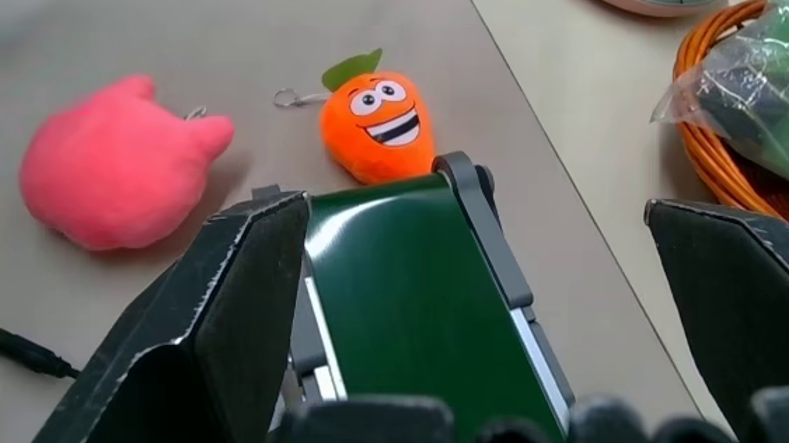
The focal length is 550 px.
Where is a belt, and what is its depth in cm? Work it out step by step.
Pixel: (408, 295)
Edge pixels: (327, 349), (507, 298)
Apparent span = sqrt((507 - 327)**2 + (349 - 298)**2) = 187 px
Physical span ~ 8.6 cm
Depth = focal length * physical span / apparent span = 550 * 8.6 / 187 = 25.3 cm
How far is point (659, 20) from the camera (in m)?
0.51
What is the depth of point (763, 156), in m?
0.34
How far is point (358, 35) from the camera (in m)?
0.42
